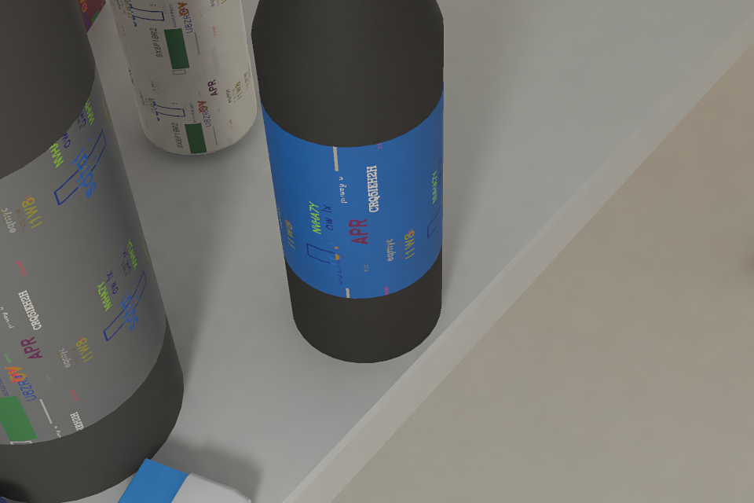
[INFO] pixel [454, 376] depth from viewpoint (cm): 137.6
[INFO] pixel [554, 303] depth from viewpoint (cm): 144.0
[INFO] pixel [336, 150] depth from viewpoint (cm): 36.6
